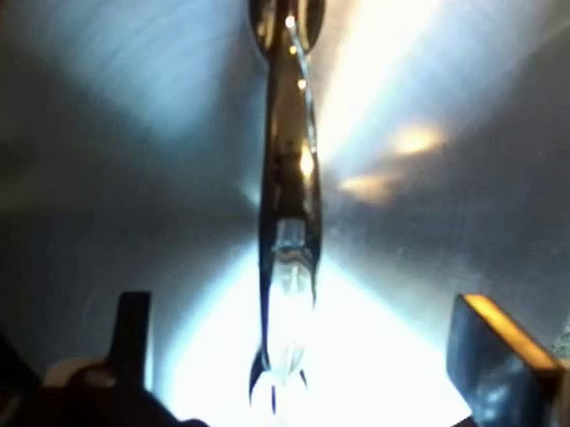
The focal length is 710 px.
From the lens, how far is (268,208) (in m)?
0.167

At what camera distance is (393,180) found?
195 millimetres

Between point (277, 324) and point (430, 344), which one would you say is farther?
point (430, 344)

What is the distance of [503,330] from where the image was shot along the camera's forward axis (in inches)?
5.84

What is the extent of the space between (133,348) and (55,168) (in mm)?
76

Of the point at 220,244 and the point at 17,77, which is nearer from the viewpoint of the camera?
the point at 17,77

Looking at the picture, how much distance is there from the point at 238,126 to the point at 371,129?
0.111 ft

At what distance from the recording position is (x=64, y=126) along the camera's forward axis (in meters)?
0.181

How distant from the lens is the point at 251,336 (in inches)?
8.36

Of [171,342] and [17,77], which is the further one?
[171,342]

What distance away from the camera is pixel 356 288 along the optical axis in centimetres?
20.6

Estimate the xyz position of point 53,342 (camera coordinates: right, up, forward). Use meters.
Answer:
(-0.071, -0.040, 0.212)

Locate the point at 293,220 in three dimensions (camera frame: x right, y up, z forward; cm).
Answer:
(0.2, -0.2, 16.6)

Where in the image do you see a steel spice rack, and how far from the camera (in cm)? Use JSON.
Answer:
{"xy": [124, 114], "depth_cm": 18.1}

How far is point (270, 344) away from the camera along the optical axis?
176mm

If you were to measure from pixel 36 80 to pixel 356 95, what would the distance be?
0.081 m

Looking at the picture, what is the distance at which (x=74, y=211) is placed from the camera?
191 millimetres

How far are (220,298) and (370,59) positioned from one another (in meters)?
0.077
